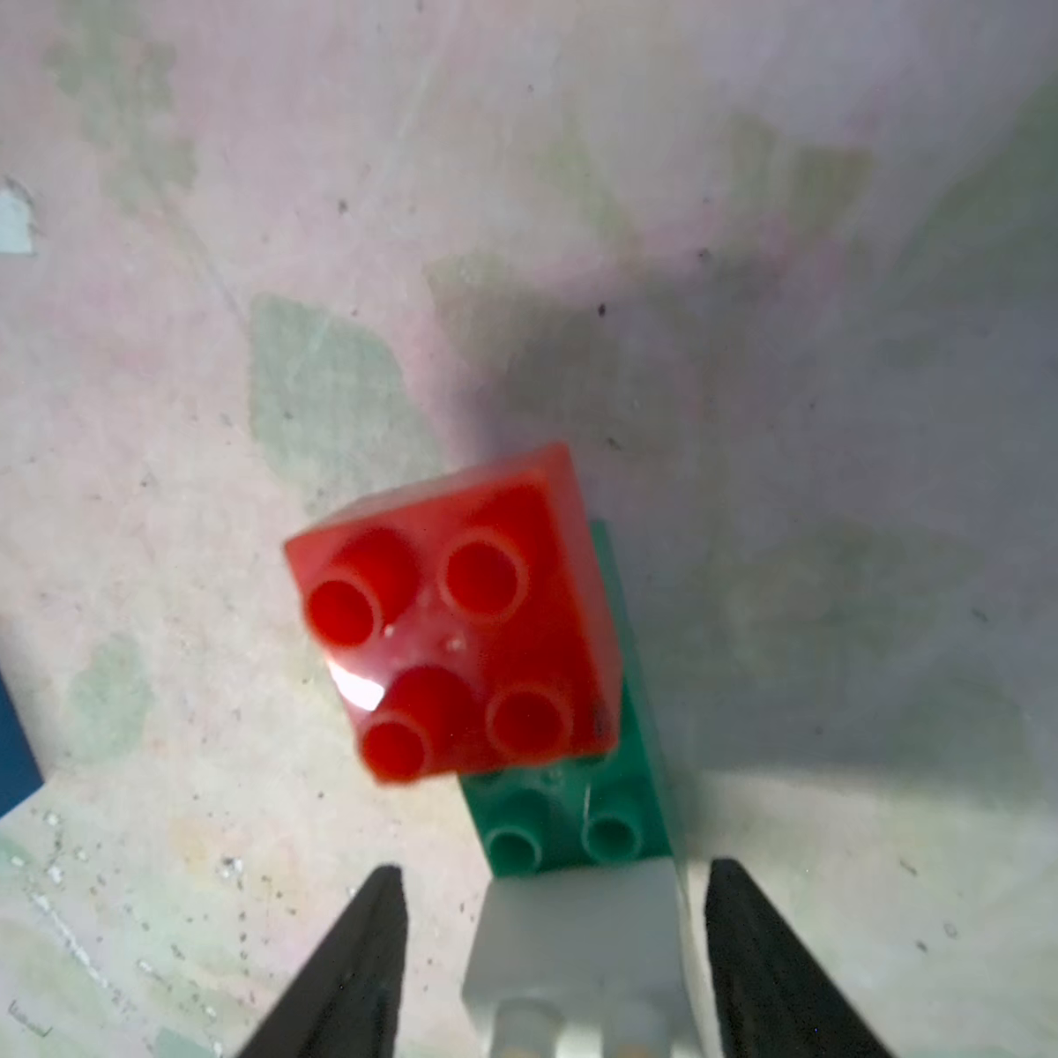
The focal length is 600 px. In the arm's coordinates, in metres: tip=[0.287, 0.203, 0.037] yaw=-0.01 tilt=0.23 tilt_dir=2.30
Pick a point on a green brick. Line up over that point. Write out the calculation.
Green brick: pixel (567, 825)
Going straight down, the gripper lands at: (542, 871)
Offset right in the picture ≈ 0.004 m
Offset up in the picture ≈ 0.007 m
Picture right, in the arm's axes = (cos(yaw), sin(yaw)) = (cos(-0.01), sin(-0.01)) = (1.000, -0.010)
Picture up, in the arm's axes = (-sin(yaw), cos(yaw)) = (0.010, 1.000)
Move = offset right * picture right + offset up * picture up = 0.004 * (1.000, -0.010) + 0.007 * (0.010, 1.000) = (0.004, 0.007) m
Target = tip + move = (0.287, 0.203) + (0.004, 0.007) = (0.291, 0.210) m
Distance to move = sqrt(0.004^2 + 0.007^2) = 0.008 m
Lined up before moving (within 0.02 m)? 0.008 < 0.02, so yes
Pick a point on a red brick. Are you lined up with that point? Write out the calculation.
Red brick: pixel (465, 622)
Going straight down, the gripper lands at: (542, 871)
Offset right in the picture ≈ -0.008 m
Offset up in the picture ≈ 0.045 m
Picture right, in the arm's axes = (cos(yaw), sin(yaw)) = (cos(-0.01), sin(-0.01)) = (1.000, -0.010)
Picture up, in the arm's axes = (-sin(yaw), cos(yaw)) = (0.010, 1.000)
Move = offset right * picture right + offset up * picture up = -0.008 * (1.000, -0.010) + 0.045 * (0.010, 1.000) = (-0.008, 0.045) m
Target = tip + move = (0.287, 0.203) + (-0.008, 0.045) = (0.279, 0.248) m
Distance to move = sqrt((-0.008)^2 + 0.045^2) = 0.046 m
Lined up (within 0.02 m)? 0.046 >= 0.02, so no
